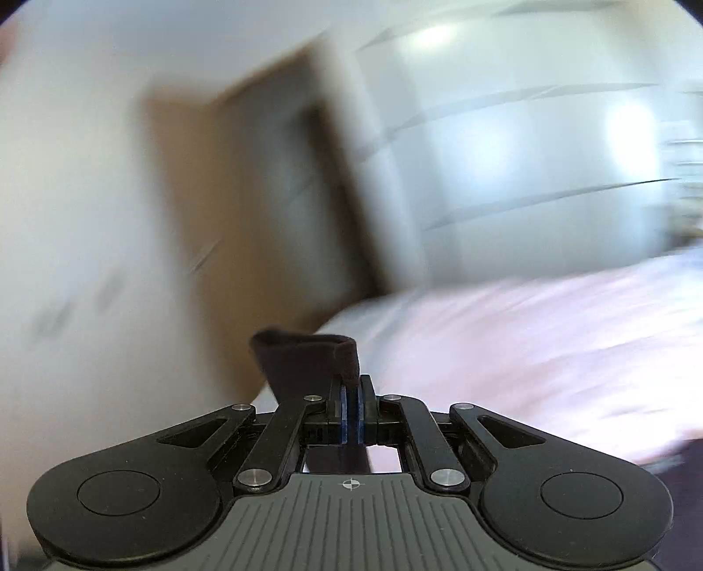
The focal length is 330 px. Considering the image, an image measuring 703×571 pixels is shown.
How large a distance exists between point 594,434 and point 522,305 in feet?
1.330

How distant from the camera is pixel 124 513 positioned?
3.8 centimetres

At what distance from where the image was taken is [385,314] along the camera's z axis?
80.4cm

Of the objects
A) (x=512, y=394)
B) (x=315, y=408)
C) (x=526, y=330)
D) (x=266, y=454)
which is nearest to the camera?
(x=266, y=454)

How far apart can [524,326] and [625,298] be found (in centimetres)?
27.6

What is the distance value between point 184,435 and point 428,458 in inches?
2.33

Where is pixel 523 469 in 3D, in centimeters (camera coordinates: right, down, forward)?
(3.5, 3.4, 5.6)

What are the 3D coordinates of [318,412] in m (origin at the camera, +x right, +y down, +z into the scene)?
(-0.012, 0.033, 0.097)

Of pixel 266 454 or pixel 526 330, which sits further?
pixel 526 330

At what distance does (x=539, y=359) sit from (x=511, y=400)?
11.7 centimetres

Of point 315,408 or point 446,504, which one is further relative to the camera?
point 315,408

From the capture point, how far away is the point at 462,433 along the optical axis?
80 mm

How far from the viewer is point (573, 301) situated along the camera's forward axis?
0.626 m

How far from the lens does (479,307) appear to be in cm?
72.9

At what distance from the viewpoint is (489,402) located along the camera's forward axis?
456 mm

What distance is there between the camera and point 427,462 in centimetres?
6.2

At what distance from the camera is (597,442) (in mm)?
308

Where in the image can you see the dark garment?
(308, 358)
